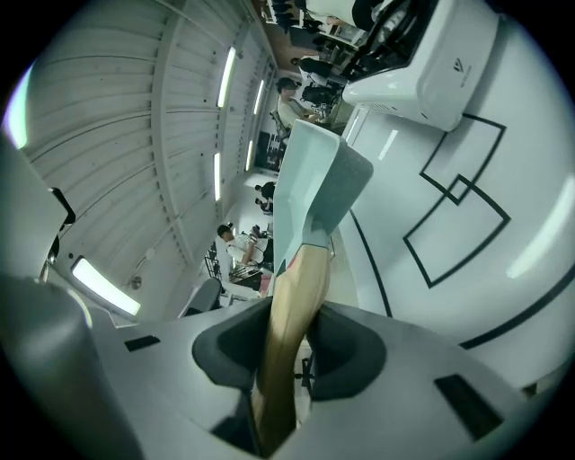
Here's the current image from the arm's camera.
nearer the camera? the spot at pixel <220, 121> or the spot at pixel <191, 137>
the spot at pixel <191, 137>

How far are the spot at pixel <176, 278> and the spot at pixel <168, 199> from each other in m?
about 1.82 metres

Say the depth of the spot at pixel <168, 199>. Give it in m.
about 1.83 metres

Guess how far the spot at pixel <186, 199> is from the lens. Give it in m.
about 2.48 metres

